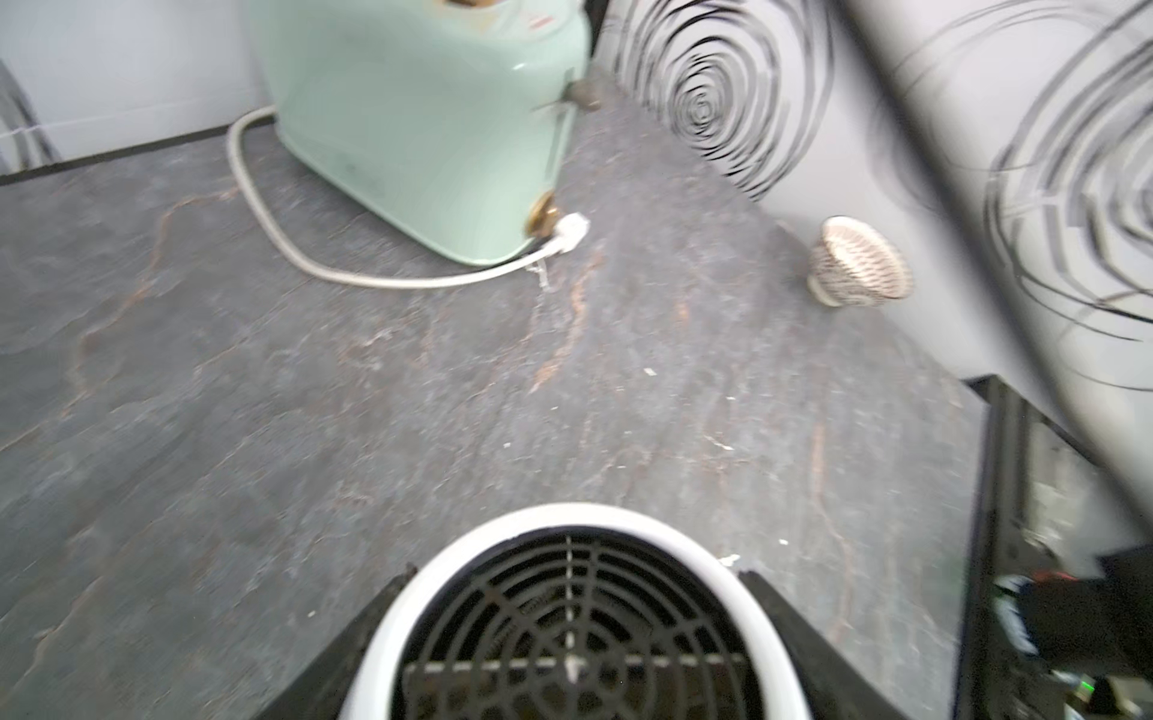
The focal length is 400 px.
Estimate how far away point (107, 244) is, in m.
0.268
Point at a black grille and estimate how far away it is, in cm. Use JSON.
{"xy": [574, 626], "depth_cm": 7.2}
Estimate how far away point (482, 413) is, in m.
0.294
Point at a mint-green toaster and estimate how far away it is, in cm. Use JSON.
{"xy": [426, 96], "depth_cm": 24.0}
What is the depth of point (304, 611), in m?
0.214
